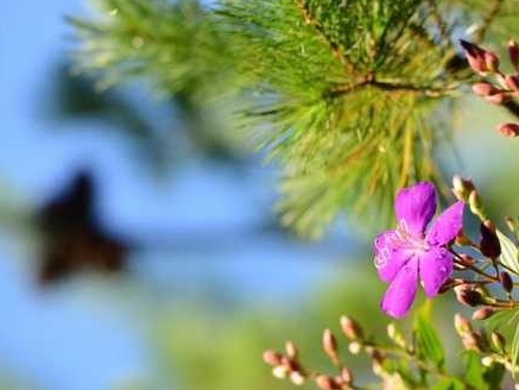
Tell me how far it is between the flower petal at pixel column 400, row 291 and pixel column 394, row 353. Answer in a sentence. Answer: The flower petal at pixel column 400, row 291 and pixel column 394, row 353 are 0.160 m apart.
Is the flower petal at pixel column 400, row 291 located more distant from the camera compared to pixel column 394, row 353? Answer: no
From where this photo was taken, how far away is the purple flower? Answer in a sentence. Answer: The range from the camera to the purple flower is 0.844 m.
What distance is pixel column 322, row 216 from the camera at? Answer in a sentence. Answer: Pixel column 322, row 216 is at a depth of 1.173 m.
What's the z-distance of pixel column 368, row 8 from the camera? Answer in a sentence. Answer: The scene depth at pixel column 368, row 8 is 0.974 m.
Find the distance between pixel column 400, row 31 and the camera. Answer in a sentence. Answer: Looking through the camera, pixel column 400, row 31 is about 0.981 m away.
